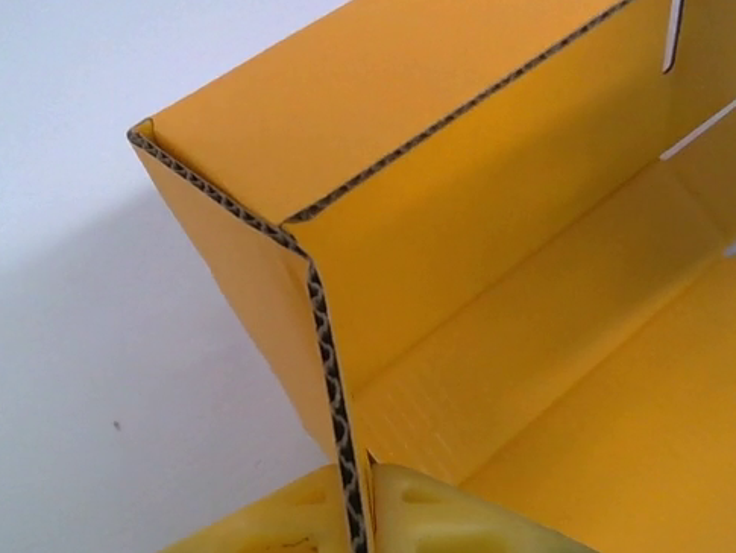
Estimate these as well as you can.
Checking: how far is point column 612, row 187 from point column 665, row 369?
1. 0.07 m
2. 0.03 m
1. 0.07 m
camera to point column 660, row 433 longer than camera to point column 612, row 187?
1. Yes
2. No
2. No
Need depth of point column 665, row 369 from the camera.
1. 0.11 m
2. 0.19 m
2. 0.19 m
Of point column 17, row 347 and point column 651, row 526, which is a longer way from the camera?
1. point column 17, row 347
2. point column 651, row 526
1. point column 17, row 347
Estimate the distance between the camera and point column 721, row 307.
1. 0.08 m
2. 0.12 m
3. 0.20 m
4. 0.05 m
3. 0.20 m
How far from the camera would you say point column 428, row 389 is?
1. 0.29 m
2. 0.19 m
2. 0.19 m
how far is point column 428, row 389 from point column 660, row 433 in real life
1. 0.73 m
2. 0.34 m
3. 0.15 m
4. 0.07 m
4. 0.07 m
